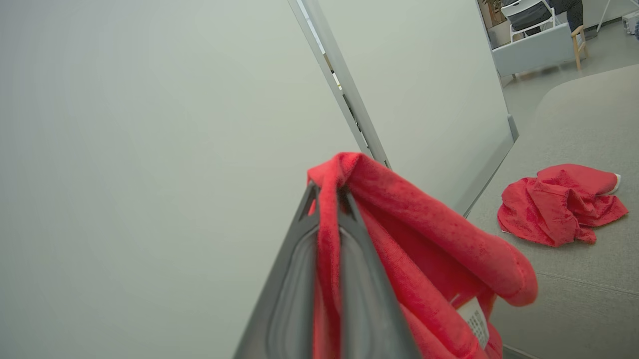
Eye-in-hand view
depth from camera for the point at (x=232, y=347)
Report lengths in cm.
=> 50.3 cm.
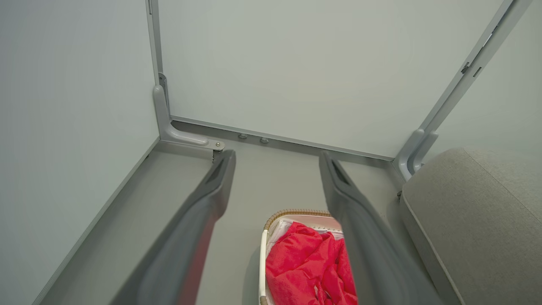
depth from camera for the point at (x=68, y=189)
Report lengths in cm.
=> 34.1 cm.
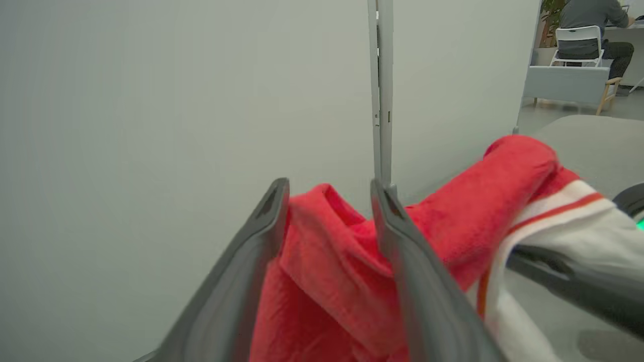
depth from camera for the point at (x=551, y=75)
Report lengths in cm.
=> 211.5 cm.
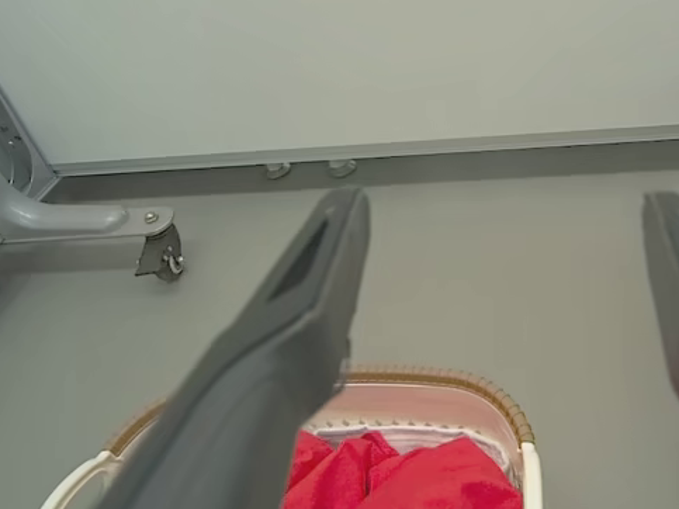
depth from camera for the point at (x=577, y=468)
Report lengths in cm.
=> 55.8 cm.
